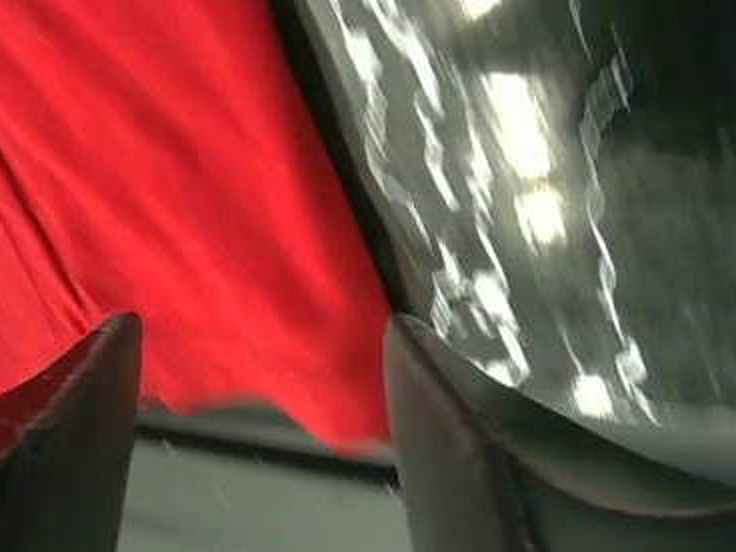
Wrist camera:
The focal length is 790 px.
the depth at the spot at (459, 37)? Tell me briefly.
About 172mm from the camera.

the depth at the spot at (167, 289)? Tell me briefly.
About 256mm from the camera.

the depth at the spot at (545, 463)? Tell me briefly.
About 83mm from the camera.

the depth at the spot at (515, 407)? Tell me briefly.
About 102mm from the camera.

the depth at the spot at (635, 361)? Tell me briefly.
About 196mm from the camera.

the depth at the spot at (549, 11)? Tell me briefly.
About 160mm from the camera.

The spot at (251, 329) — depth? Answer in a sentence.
It's about 241mm away.

